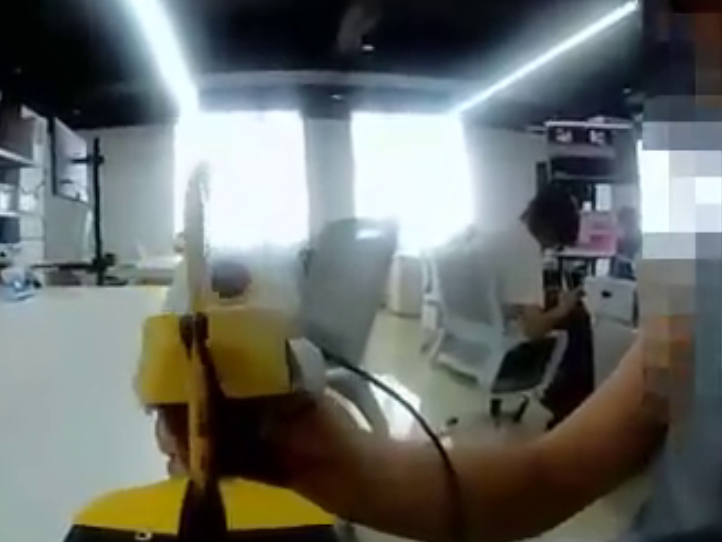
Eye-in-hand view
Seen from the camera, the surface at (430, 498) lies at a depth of 0.3 metres.
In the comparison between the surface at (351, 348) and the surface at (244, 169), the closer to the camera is the surface at (351, 348).
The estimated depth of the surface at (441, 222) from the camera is 5.6 metres.
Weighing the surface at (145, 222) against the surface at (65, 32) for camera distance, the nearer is the surface at (65, 32).
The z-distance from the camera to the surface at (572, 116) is 5.4 metres.
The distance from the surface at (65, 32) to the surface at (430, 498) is 4.2 metres.
